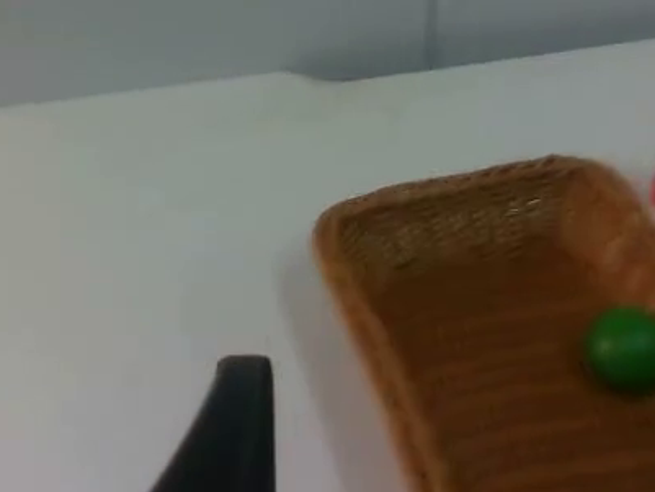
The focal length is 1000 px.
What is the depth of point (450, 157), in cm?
74.9
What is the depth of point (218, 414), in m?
0.130
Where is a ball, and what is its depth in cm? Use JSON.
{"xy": [629, 348], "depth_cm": 53.2}
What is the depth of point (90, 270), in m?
0.659
